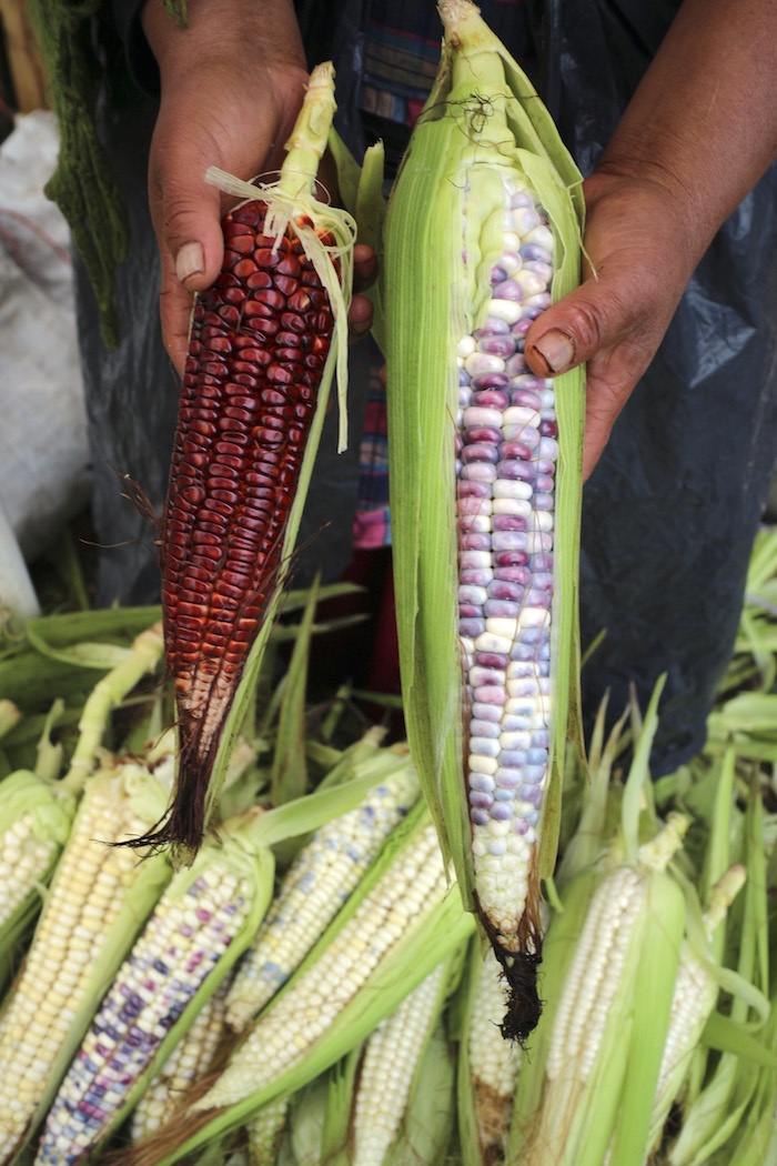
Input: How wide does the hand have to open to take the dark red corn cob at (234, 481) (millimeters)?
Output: Maybe 42 mm.
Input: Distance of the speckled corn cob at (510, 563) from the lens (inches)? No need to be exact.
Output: 13 in from the camera.
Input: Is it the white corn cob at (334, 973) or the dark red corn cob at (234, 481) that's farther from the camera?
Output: It's the white corn cob.
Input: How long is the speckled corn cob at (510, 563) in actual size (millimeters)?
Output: Looks like 253 mm.
